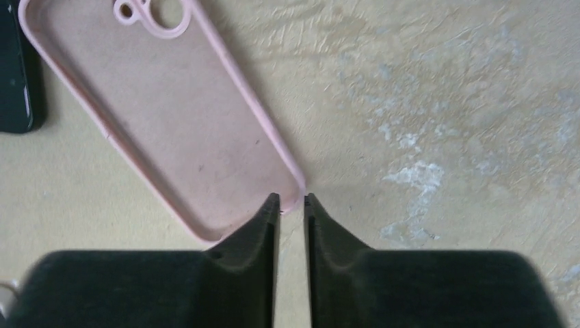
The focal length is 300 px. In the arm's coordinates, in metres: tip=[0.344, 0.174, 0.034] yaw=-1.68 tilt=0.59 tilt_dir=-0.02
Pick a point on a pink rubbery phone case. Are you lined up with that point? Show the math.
Pink rubbery phone case: at (152, 76)
Where the gripper would land: (295, 182)
Gap right in the image ≈ -0.074 m
Gap up in the image ≈ 0.059 m
Image right, in the arm's axes = (cos(yaw), sin(yaw)) = (cos(-1.68), sin(-1.68)) = (-0.109, -0.994)
Image up, in the arm's axes = (-sin(yaw), cos(yaw)) = (0.994, -0.109)
Move = gap right × image right + gap up × image up = -0.074 × (-0.109, -0.994) + 0.059 × (0.994, -0.109) = (0.067, 0.067) m
Goal = tip + move = (0.344, 0.174) + (0.067, 0.067) = (0.411, 0.241) m
Distance to move = √(0.067² + 0.067²) = 0.095 m
Lined up (within 0.02 m)? 0.095 ≥ 0.02, so no
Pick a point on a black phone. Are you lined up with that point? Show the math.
Black phone: at (22, 104)
Where the gripper would land: (295, 182)
Gap right in the image ≈ -0.142 m
Gap up in the image ≈ 0.046 m
Image right, in the arm's axes = (cos(yaw), sin(yaw)) = (cos(-1.68), sin(-1.68)) = (-0.109, -0.994)
Image up, in the arm's axes = (-sin(yaw), cos(yaw)) = (0.994, -0.109)
Move = gap right × image right + gap up × image up = -0.142 × (-0.109, -0.994) + 0.046 × (0.994, -0.109) = (0.061, 0.136) m
Goal = tip + move = (0.344, 0.174) + (0.061, 0.136) = (0.405, 0.310) m
Distance to move = √(0.061² + 0.136²) = 0.149 m
Lined up (within 0.02 m)? 0.149 ≥ 0.02, so no
